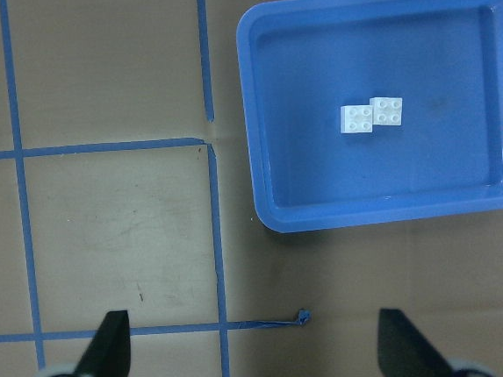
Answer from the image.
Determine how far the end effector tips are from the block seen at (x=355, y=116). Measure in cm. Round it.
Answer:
around 37 cm
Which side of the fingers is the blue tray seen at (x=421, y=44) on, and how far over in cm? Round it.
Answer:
right: 22 cm
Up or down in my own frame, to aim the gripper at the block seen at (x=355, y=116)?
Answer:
up
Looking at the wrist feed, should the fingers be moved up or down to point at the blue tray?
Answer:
up
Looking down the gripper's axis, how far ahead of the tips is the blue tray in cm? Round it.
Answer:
around 35 cm
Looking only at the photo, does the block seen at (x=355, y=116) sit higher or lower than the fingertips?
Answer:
higher
